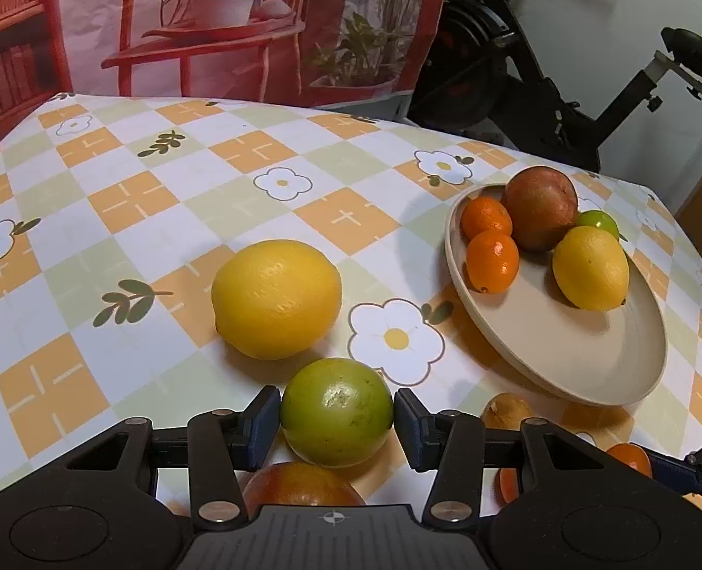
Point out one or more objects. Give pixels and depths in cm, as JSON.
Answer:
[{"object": "worktop", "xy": [132, 210], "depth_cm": 24.0}, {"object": "green fruit", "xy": [336, 411], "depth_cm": 13.1}, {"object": "lemon", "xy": [277, 298], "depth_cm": 16.1}, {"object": "red apple", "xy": [301, 484], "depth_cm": 11.0}]

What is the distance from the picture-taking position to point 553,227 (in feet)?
0.822

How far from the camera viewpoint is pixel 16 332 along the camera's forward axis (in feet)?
0.537

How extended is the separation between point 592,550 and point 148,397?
183mm

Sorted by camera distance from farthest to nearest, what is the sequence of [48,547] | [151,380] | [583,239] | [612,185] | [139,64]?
[139,64] > [612,185] > [583,239] > [151,380] > [48,547]

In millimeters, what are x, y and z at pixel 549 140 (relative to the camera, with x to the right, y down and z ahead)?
(603, -441, 1031)

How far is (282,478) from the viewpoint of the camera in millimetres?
112

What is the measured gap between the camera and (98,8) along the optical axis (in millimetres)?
419

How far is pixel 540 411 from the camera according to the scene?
201mm

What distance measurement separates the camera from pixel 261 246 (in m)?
0.172

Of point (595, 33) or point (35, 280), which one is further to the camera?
point (595, 33)

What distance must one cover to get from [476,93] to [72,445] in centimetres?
133.3

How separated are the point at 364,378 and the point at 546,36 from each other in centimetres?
148.8

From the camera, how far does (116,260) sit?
211 millimetres

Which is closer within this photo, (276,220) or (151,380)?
(151,380)

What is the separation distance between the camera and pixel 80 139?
0.288 metres

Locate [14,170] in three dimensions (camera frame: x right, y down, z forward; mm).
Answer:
(-302, -110, 248)

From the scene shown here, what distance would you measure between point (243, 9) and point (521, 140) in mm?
923
